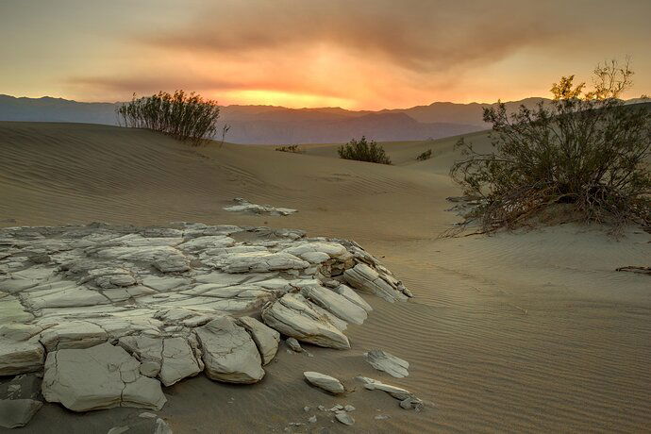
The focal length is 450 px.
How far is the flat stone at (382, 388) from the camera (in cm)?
307.0
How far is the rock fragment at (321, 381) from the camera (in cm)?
299.6
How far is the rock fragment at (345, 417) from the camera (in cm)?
270.4
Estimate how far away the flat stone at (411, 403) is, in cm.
294.9
